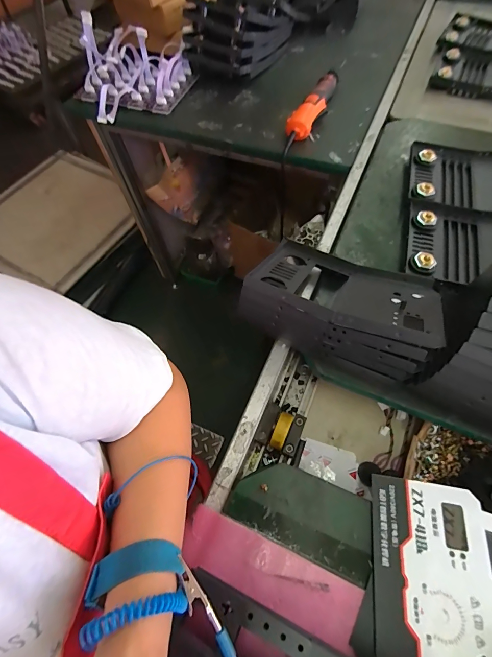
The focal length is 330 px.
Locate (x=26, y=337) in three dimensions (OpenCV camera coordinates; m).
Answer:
(-0.115, 0.005, 0.170)

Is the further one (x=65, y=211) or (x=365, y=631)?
(x=65, y=211)

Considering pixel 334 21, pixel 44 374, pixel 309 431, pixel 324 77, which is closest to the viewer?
pixel 44 374

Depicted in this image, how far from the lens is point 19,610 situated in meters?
0.168

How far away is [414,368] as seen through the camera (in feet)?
1.124

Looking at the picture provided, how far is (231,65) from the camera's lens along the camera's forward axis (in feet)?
2.308

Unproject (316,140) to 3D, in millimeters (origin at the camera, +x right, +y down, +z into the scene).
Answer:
(136, -363, 628)

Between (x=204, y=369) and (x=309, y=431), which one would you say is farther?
(x=204, y=369)

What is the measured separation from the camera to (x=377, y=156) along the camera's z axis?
1.978ft

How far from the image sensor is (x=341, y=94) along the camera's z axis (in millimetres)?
698

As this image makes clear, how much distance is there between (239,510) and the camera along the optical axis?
350mm

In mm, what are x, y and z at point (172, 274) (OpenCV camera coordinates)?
(-318, -234, 1413)

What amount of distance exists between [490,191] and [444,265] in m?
0.212

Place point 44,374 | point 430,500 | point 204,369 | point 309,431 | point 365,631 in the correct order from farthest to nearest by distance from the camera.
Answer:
point 204,369 → point 309,431 → point 430,500 → point 365,631 → point 44,374

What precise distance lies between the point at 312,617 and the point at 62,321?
1.110ft

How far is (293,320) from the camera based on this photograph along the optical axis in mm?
379

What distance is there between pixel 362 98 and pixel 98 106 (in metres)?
0.585

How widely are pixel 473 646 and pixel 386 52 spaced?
1074 mm

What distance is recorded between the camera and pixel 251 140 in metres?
0.667

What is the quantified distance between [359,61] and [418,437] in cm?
83.2

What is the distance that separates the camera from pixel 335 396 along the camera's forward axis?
19.01 inches

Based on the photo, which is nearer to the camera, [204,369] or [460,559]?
[460,559]

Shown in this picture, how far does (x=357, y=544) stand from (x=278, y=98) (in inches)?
32.53
